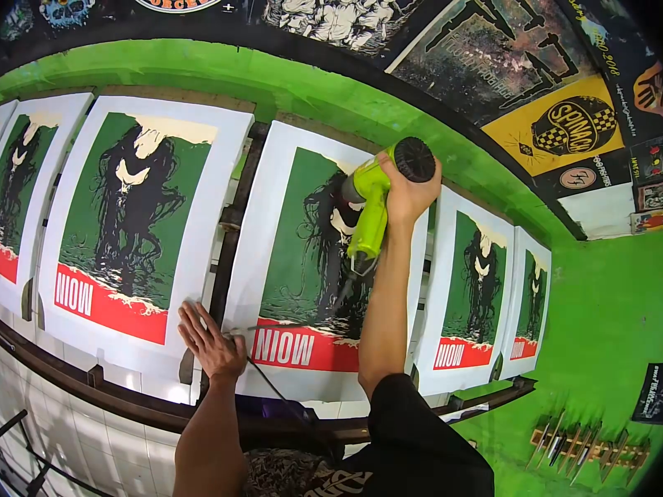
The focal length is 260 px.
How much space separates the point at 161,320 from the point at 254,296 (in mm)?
204

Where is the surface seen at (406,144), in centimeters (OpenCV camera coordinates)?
(10.8, -14.8, 33.2)

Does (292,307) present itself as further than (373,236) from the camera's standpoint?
Yes

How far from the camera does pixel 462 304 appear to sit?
27.44 inches

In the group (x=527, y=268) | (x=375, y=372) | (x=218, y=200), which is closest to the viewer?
(x=375, y=372)

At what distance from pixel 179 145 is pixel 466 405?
3.764 feet

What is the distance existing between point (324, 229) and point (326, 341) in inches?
9.66

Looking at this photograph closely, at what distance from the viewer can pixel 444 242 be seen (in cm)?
67.4

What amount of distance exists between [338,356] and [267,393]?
0.590ft

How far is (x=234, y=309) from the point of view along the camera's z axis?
1.555 ft

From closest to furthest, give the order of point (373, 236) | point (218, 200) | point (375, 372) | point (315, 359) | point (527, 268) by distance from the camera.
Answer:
point (373, 236) < point (375, 372) < point (218, 200) < point (315, 359) < point (527, 268)

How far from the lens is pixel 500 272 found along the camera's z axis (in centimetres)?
78.4

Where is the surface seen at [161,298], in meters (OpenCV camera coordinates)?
(-0.334, 0.098, 0.417)

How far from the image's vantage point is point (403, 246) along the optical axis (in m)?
0.357

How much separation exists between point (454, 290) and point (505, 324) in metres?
0.387

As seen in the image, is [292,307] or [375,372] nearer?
[375,372]

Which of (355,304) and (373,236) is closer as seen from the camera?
(373,236)

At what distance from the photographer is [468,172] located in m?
0.810

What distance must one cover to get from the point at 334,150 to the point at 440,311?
51.1cm

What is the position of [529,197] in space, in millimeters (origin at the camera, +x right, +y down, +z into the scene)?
(851, -223, 836)

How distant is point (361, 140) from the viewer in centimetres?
61.1

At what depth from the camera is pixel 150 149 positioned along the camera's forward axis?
416mm

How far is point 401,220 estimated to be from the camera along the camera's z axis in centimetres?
34.7
